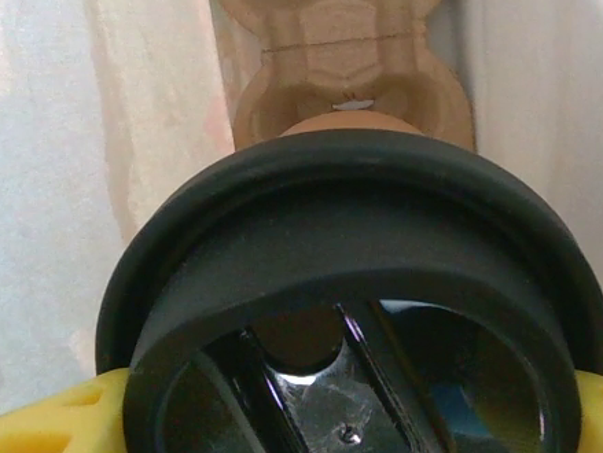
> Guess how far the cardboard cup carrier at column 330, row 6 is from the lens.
Roughly 21.3 cm.
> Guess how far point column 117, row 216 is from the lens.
Roughly 16.0 cm.
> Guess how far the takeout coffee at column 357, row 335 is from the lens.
Roughly 7.4 cm.
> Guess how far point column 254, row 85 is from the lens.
Roughly 23.1 cm.
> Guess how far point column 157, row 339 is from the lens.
Roughly 7.1 cm.
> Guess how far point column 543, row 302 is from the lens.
Roughly 7.4 cm.
